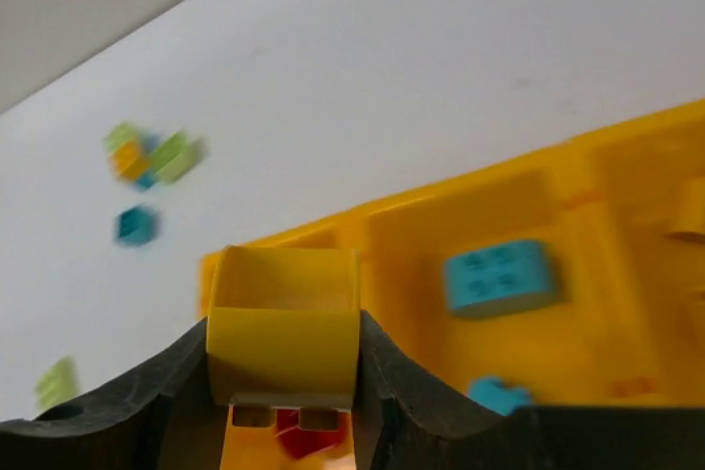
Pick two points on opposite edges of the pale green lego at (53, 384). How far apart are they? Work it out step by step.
Actual size ≈ 4.2 cm
Endpoints: (35, 392), (75, 375)
Size in pixels = √((75 - 35)² + (392 - 375)²) = 43 px
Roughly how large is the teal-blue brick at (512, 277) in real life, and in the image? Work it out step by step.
Actual size ≈ 5.9 cm
Endpoints: (446, 293), (551, 268)
Size in pixels = √((551 - 446)² + (293 - 268)²) = 108 px
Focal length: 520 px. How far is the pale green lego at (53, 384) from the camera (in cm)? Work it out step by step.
Depth = focal length · actual size / size in pixels = 520 · 4.2 / 43 = 50.8 cm
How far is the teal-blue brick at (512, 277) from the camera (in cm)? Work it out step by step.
Depth = focal length · actual size / size in pixels = 520 · 5.9 / 108 = 28.4 cm
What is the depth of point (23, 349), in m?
0.582
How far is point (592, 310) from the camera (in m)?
0.228
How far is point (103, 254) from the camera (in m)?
0.557
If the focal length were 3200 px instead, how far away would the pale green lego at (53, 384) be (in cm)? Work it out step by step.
Depth = focal length · actual size / size in pixels = 3200 · 4.2 / 43 = 312.6 cm
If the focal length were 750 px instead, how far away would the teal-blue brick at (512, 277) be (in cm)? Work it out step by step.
Depth = focal length · actual size / size in pixels = 750 · 5.9 / 108 = 41.0 cm
